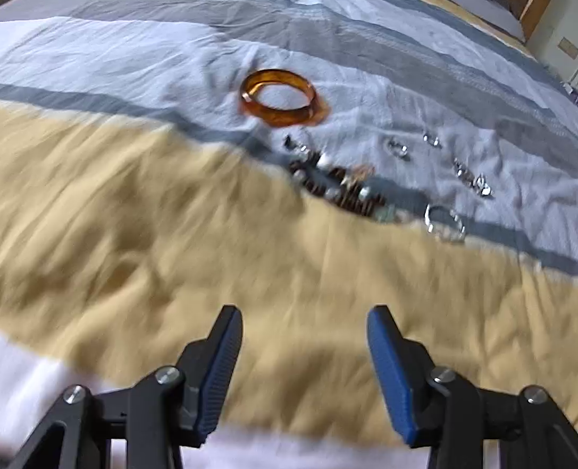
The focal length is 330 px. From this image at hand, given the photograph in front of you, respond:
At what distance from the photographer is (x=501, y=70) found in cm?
59.4

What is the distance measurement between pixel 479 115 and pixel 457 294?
31.3 cm

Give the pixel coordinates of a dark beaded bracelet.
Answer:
(340, 187)

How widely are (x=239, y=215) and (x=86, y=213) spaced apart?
0.313ft

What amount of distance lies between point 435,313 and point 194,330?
14.6 centimetres

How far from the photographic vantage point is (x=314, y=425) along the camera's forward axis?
141 mm

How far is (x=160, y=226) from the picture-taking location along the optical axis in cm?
18.3

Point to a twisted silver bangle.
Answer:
(443, 222)

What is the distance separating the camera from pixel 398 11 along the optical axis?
650 millimetres

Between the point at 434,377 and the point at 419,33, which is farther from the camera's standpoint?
the point at 419,33

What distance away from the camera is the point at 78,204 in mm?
170

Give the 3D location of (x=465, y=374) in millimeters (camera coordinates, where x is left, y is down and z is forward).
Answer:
(-105, 85, 162)

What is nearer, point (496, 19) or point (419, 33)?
point (419, 33)

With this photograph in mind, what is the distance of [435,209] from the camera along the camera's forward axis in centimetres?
25.1

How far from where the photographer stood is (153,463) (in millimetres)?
48

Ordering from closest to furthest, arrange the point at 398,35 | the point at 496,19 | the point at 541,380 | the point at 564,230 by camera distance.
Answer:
the point at 541,380 < the point at 564,230 < the point at 398,35 < the point at 496,19

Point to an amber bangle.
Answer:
(282,97)

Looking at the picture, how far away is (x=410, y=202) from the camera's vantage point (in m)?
0.246

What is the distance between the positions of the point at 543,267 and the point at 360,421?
0.803 ft

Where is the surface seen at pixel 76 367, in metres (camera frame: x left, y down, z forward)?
(0.105, 0.065, 0.126)
